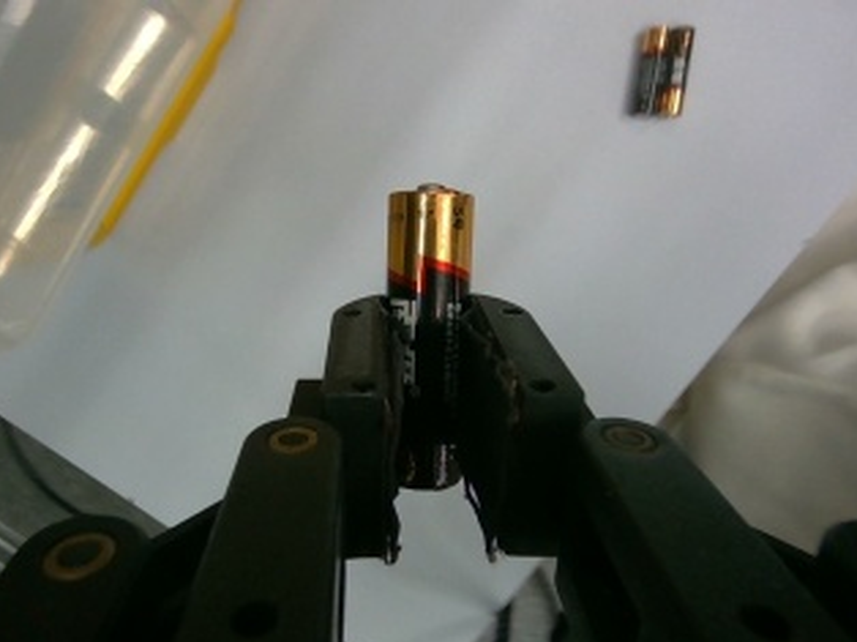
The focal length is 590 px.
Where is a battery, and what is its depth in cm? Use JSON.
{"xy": [667, 42], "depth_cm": 34.4}
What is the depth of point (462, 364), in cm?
9.3
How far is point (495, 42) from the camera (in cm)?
35.2
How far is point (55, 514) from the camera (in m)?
1.06
